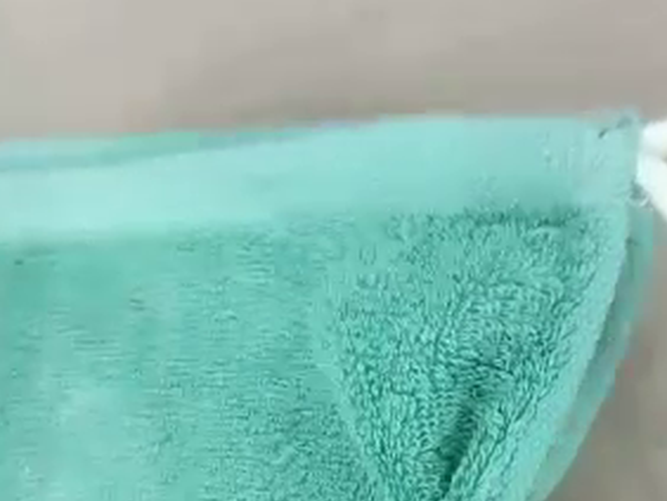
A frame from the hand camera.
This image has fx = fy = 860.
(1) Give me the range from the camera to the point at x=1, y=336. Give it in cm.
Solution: 21.3
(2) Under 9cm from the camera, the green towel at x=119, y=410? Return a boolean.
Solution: false
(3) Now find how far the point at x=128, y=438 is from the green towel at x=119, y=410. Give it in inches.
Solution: 0.3
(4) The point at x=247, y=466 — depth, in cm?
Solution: 19.5
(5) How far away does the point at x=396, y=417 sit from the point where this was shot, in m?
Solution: 0.140
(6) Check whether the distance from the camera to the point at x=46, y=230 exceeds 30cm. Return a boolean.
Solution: false
